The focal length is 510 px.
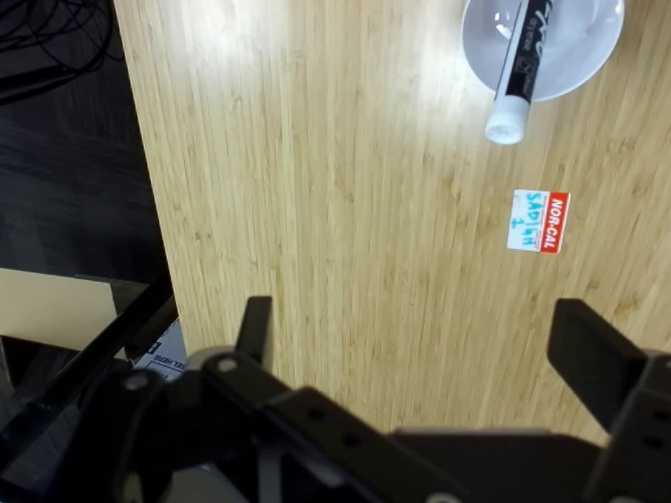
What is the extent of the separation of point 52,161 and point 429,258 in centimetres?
140.3

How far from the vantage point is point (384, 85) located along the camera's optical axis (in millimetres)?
370

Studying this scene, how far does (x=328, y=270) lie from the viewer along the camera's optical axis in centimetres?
47.3

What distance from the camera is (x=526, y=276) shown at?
0.42 meters

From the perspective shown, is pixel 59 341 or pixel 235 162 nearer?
pixel 235 162

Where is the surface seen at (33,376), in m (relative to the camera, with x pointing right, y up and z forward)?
(-0.802, -0.331, 1.335)

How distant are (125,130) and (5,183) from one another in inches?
20.82

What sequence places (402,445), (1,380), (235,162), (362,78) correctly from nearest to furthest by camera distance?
(402,445) < (362,78) < (235,162) < (1,380)

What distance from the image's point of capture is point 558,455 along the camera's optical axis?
9.1 cm

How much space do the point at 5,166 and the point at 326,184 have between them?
59.19 inches

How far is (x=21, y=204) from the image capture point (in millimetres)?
1599

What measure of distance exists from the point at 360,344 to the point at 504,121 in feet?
1.00

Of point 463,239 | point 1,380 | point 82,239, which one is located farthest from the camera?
point 1,380

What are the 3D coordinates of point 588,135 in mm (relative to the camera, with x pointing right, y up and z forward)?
(169, 78, 349)

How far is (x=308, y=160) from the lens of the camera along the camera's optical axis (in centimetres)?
42.0

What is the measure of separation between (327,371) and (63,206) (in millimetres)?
1334

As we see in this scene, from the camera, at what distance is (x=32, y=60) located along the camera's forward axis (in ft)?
4.24

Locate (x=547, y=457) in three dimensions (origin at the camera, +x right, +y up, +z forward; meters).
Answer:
(0.037, -0.036, 0.091)

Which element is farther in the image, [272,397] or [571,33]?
[571,33]

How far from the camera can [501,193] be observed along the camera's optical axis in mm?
386

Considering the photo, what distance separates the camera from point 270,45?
1.248 ft

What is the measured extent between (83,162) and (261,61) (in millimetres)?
1250

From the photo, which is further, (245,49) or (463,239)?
(463,239)
